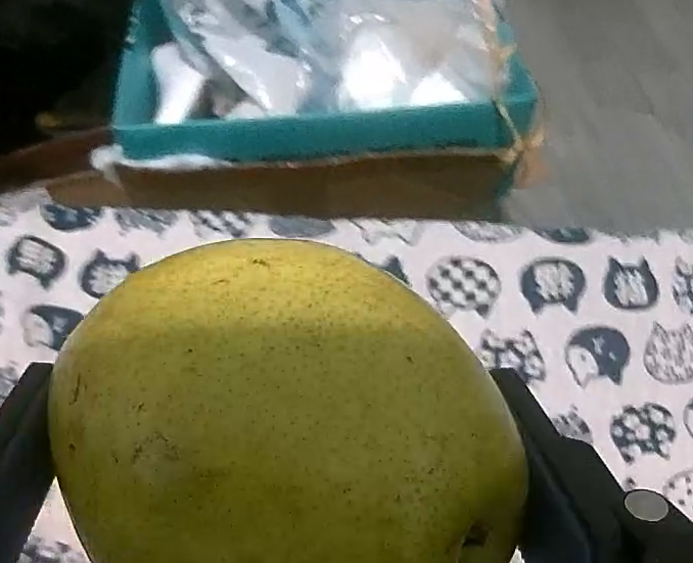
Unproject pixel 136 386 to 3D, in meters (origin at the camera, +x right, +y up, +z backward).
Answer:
(-0.026, -0.014, -0.077)

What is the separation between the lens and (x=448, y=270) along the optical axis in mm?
357

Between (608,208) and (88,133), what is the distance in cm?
77.2

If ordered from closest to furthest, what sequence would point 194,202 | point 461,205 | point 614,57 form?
point 194,202, point 461,205, point 614,57

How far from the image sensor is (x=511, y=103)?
1.585 ft

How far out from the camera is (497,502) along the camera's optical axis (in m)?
0.080

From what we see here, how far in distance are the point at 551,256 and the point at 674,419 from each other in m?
0.122

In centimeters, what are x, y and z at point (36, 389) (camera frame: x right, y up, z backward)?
(-5.0, -1.9, -9.3)

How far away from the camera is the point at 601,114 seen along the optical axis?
1056 millimetres

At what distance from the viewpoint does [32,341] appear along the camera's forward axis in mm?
314

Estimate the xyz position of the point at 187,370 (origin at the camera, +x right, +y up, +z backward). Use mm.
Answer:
(-19, -11, -76)

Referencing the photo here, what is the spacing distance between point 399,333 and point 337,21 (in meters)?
0.469

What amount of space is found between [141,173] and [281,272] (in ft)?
1.489

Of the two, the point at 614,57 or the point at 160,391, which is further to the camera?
the point at 614,57

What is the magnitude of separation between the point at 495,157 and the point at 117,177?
0.323m

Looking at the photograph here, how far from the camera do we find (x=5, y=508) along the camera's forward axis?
7.4 cm

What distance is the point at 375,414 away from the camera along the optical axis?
73 mm

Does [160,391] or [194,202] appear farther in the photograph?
[194,202]

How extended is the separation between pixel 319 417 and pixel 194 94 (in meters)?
0.519

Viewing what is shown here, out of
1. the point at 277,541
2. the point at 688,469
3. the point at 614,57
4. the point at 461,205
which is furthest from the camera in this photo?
the point at 614,57

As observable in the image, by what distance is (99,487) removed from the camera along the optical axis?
0.246ft

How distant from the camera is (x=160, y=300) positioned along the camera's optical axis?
86mm

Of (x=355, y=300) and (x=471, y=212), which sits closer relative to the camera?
(x=355, y=300)
